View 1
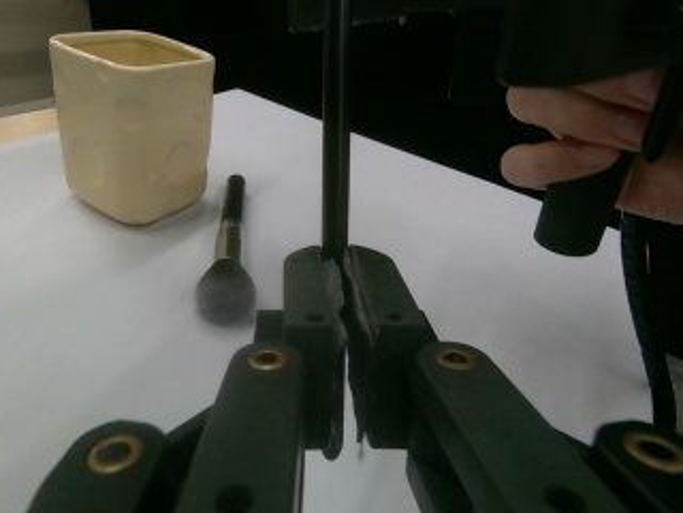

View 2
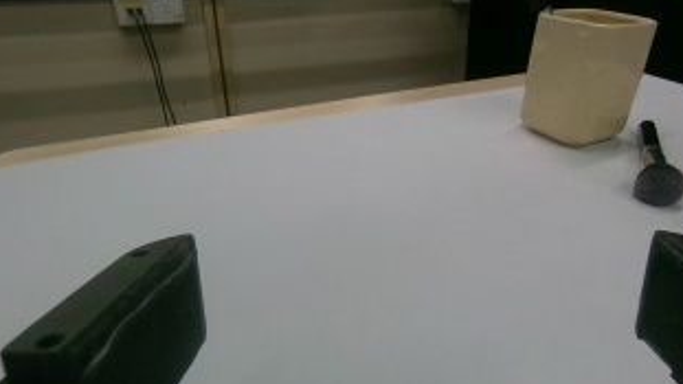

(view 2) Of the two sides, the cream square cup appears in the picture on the right.
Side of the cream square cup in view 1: left.
